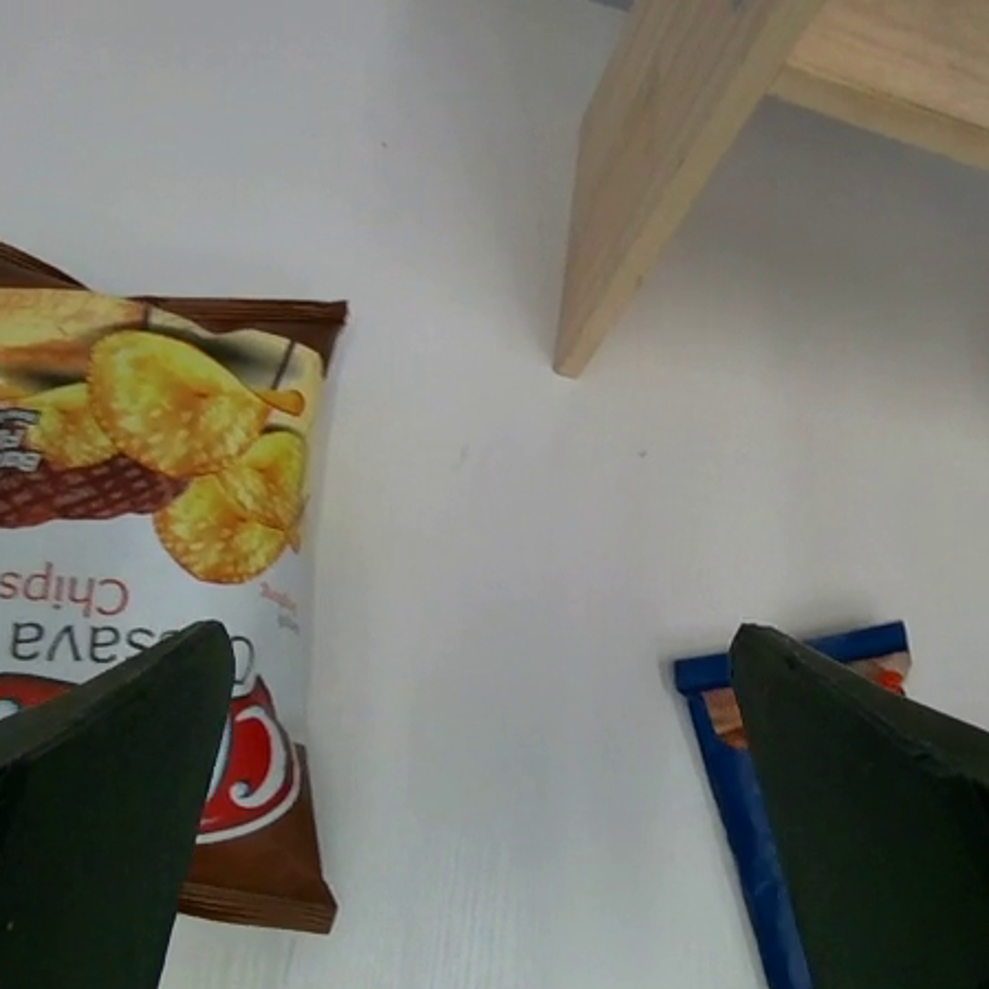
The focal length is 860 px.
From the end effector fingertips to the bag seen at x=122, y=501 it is 221 mm.
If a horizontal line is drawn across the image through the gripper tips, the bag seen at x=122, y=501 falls above it.
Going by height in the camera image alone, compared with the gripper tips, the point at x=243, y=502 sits higher.
